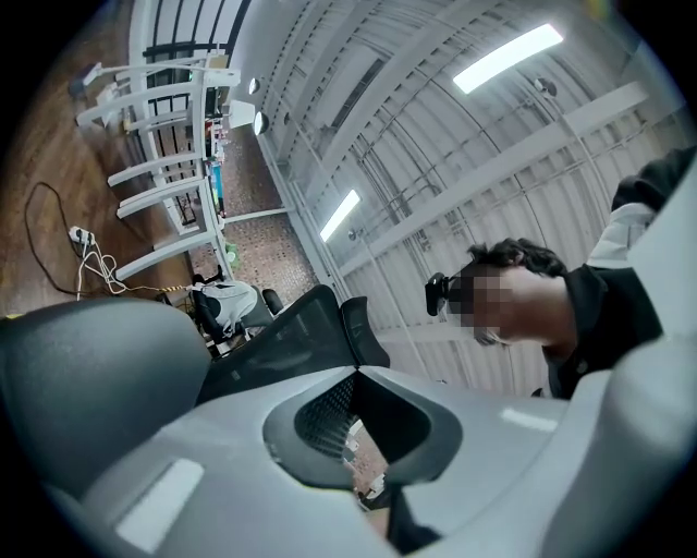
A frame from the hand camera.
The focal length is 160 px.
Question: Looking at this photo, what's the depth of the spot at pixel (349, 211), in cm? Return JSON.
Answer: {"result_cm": 213.4}

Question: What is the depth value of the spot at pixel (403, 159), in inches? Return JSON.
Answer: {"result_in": 71.3}

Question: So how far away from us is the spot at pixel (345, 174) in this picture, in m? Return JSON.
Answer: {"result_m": 2.596}

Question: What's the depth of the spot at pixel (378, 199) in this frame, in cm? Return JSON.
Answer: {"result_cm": 234.6}

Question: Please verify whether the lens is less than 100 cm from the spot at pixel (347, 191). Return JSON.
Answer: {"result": false}

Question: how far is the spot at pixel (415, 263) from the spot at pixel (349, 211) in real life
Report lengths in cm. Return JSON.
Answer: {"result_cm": 119.4}

